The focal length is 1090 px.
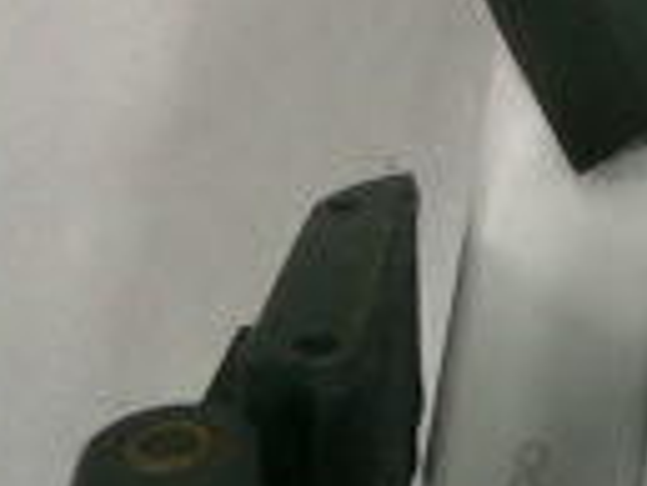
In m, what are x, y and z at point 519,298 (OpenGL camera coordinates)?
(0.018, -0.005, -0.099)

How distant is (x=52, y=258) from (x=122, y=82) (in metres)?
0.027

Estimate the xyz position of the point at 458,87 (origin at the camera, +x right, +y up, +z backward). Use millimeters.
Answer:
(21, 24, -164)

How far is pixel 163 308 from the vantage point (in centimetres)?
16.2

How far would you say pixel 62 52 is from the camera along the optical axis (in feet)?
0.539

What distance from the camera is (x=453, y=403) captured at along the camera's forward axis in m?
0.103

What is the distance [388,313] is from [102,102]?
0.088 meters

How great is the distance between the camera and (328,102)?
164 millimetres

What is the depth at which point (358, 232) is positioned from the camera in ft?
0.305

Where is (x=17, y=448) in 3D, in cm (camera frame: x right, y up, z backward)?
(-4.1, -2.8, -16.1)

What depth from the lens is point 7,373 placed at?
0.162m

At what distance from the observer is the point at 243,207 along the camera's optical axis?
6.41 inches

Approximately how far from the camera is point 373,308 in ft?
0.265

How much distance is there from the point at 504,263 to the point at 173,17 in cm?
8.4

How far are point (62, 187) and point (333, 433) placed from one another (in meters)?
0.101

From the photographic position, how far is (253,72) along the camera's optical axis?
16.4 cm

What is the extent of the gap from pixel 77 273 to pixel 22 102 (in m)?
0.026
